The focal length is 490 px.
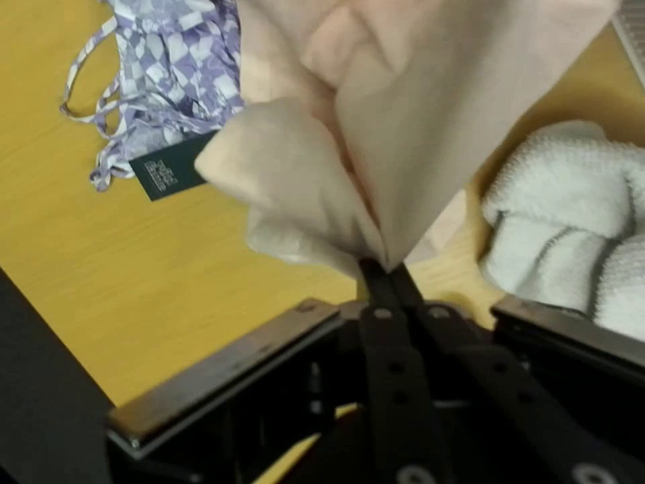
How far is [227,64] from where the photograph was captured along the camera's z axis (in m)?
0.312

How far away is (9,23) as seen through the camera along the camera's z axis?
1.195ft

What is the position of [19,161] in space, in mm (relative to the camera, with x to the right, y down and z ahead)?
(-260, -69, 412)

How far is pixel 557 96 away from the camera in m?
0.347

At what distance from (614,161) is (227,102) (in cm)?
24.4

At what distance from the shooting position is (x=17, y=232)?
44.2 centimetres

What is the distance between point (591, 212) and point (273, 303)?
26.0 centimetres

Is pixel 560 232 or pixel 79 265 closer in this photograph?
pixel 560 232

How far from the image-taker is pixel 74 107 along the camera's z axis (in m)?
0.387

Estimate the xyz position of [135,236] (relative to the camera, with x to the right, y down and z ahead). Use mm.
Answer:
(-166, -5, 431)

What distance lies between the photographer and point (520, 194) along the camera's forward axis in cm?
33.9

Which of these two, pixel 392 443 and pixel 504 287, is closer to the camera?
pixel 392 443

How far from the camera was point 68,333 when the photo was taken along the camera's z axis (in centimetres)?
48.8

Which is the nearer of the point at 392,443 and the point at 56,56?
the point at 392,443

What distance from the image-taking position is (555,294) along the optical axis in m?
0.370

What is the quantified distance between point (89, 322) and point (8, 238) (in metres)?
0.108

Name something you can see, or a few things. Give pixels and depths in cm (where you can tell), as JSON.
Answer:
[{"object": "white towel", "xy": [610, 222], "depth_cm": 34.1}, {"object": "pink shirt", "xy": [428, 87]}]

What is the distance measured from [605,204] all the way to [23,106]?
0.441 m
